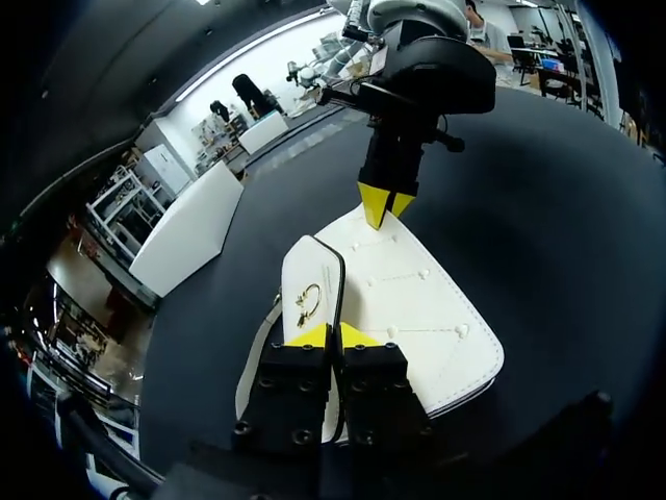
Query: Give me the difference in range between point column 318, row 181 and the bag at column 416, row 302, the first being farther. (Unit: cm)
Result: 34 centimeters.
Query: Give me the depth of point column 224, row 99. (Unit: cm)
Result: 404 centimeters.
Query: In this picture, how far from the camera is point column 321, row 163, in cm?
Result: 55 centimeters.
